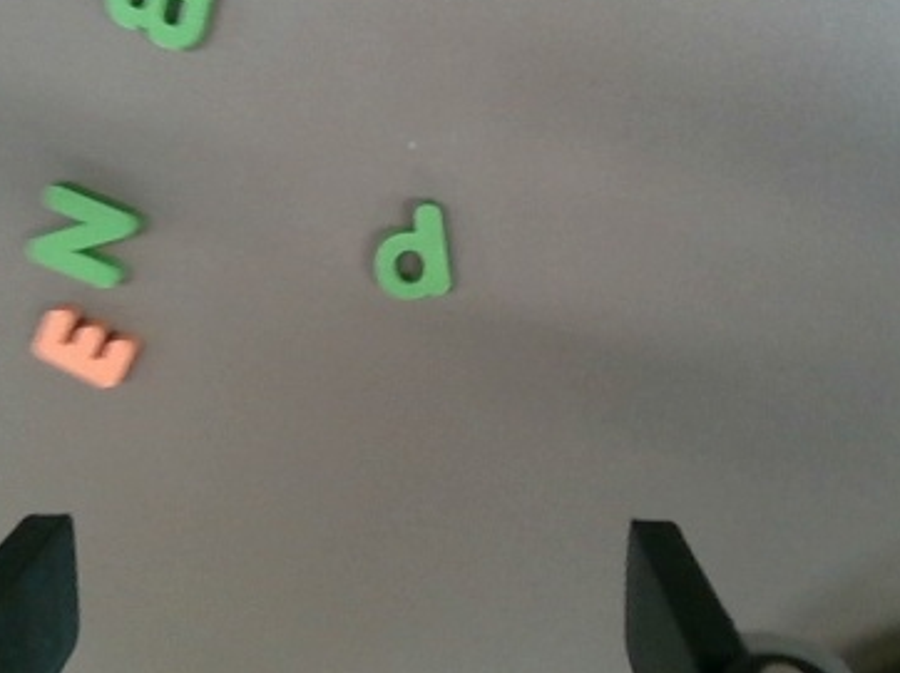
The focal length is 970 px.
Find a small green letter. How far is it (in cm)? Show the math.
Location: (411, 257)
Edges: (376, 255), (445, 247)
Span in pixels = sqrt((445 - 376)^2 + (255 - 247)^2) = 69 px
Actual span ≈ 2.4 cm
Depth = focal length * actual span / span in pixels = 970 * 2.4 / 69 = 33.7 cm
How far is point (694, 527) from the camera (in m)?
0.36
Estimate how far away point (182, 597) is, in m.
0.38
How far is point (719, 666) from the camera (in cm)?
11.4
